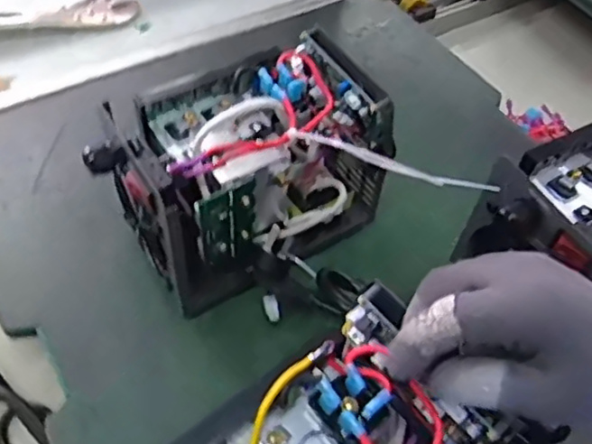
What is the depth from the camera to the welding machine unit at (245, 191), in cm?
51.5
